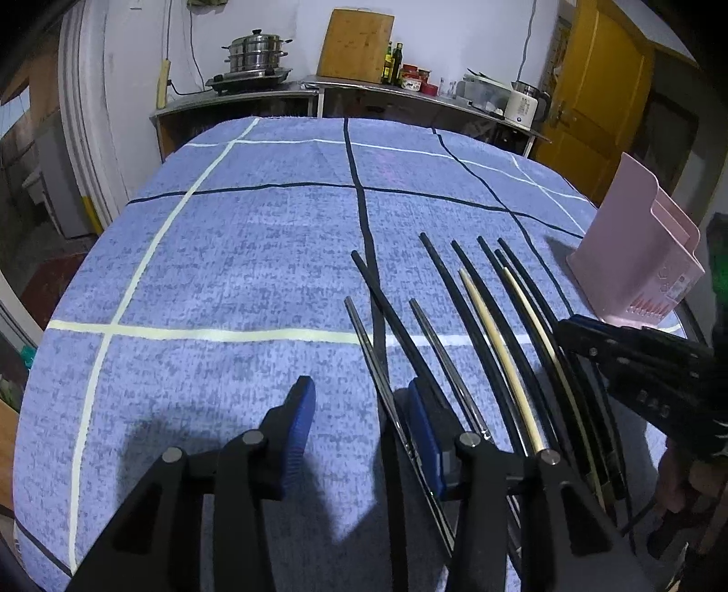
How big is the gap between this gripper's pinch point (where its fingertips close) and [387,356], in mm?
21

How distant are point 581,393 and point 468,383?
9.0cm

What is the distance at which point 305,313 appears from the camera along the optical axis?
0.488 feet

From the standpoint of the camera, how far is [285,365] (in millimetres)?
128

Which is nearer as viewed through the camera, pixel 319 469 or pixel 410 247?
pixel 319 469

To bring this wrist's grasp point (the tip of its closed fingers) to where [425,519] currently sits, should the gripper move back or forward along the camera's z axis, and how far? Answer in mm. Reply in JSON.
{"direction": "back", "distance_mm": 39}

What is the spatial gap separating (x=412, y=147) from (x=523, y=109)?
3.505 feet

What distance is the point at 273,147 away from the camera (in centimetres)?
29.8

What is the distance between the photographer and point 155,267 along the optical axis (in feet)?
0.501

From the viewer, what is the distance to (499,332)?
160 mm

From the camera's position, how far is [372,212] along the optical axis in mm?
219

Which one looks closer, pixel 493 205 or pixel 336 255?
pixel 336 255

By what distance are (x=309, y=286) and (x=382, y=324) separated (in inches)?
1.89

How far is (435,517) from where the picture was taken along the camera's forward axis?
0.092 m

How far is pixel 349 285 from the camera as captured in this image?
0.165 meters

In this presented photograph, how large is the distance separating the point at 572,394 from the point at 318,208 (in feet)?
0.754

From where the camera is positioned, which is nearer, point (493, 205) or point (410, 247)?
point (410, 247)

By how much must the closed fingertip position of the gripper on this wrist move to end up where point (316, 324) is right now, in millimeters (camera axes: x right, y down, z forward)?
(-22, -29, 15)

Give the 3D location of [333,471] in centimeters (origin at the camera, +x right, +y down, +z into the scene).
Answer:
(-1.1, 6.5, 10.1)

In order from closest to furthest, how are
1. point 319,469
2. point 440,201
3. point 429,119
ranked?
point 319,469, point 440,201, point 429,119

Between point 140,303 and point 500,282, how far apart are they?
24.7 centimetres

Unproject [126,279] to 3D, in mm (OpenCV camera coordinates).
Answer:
(-161, -23, 142)

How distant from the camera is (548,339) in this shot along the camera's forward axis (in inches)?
6.24

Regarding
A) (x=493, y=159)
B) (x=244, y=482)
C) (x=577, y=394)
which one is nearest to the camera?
(x=244, y=482)

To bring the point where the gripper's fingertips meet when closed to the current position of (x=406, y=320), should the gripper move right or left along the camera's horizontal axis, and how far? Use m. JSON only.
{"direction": "right", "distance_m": 0.026}

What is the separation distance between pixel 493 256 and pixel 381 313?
0.116 m

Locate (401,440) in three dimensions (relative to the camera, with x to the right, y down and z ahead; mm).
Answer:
(18, 56, 114)
